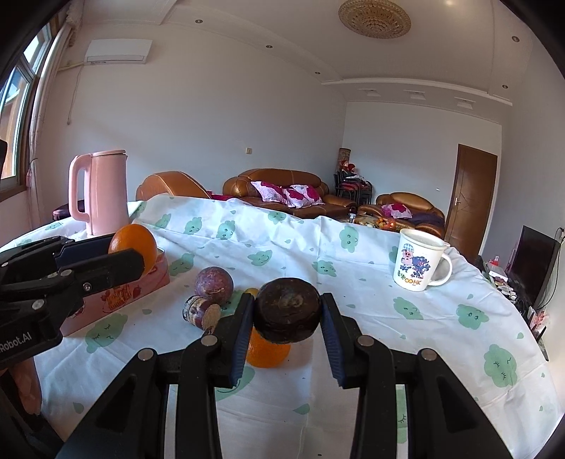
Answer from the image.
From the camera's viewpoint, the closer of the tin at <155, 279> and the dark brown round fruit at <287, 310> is the dark brown round fruit.
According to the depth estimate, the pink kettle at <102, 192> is 38.2 centimeters from the camera.
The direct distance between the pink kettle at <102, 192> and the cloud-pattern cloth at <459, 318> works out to 76.6 centimeters.
